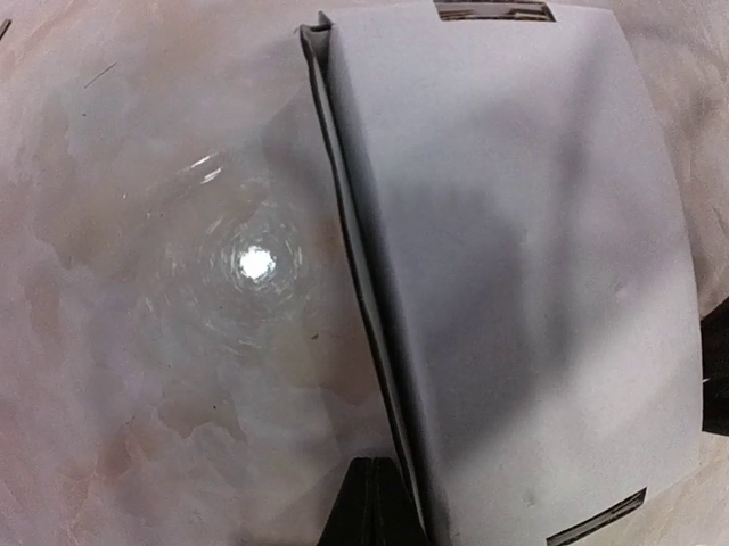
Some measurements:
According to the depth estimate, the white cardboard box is 73 mm from the camera.
